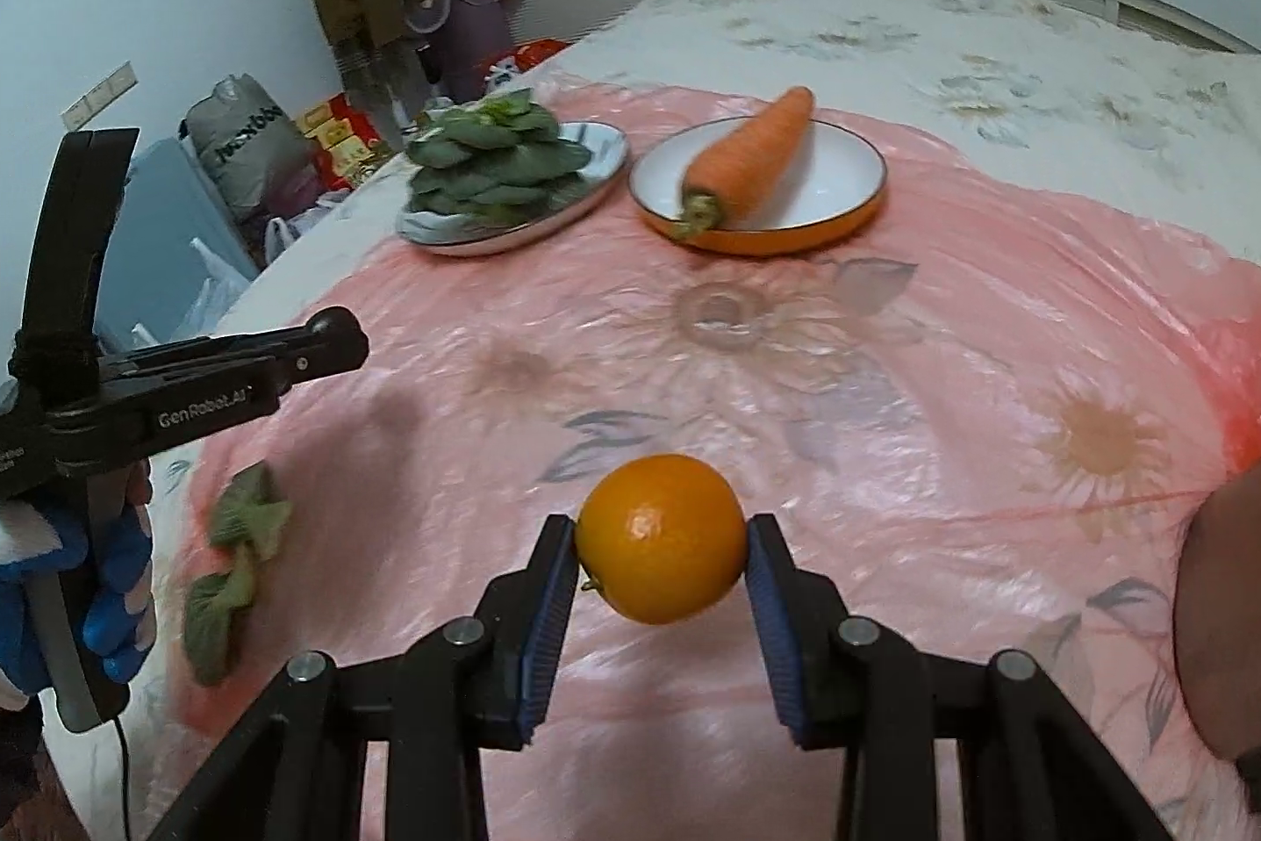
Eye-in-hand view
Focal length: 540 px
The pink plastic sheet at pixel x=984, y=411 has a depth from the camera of 8.0 inches.
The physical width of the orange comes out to 1.3 inches.
